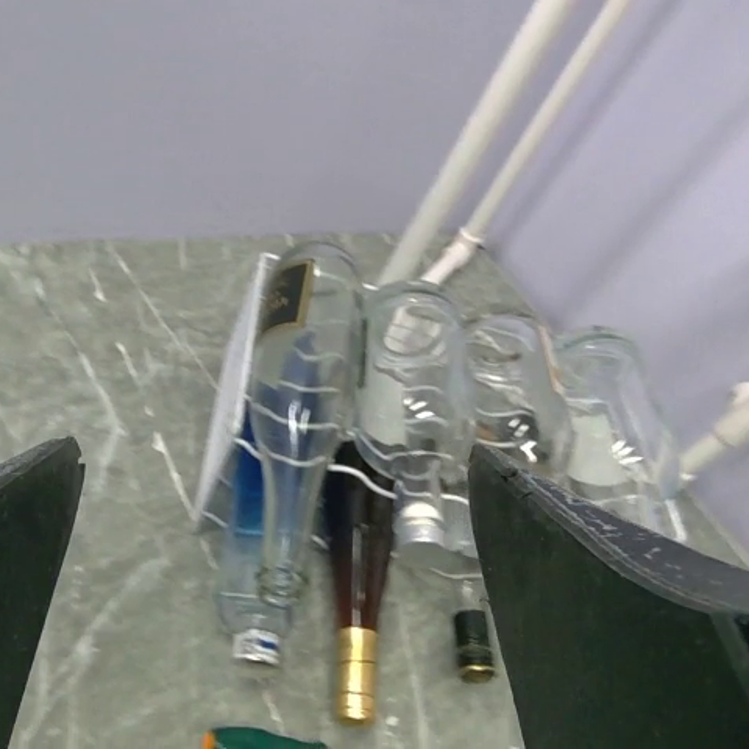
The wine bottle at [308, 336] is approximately 6.9cm in width.
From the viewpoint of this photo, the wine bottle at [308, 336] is 48.3cm away.
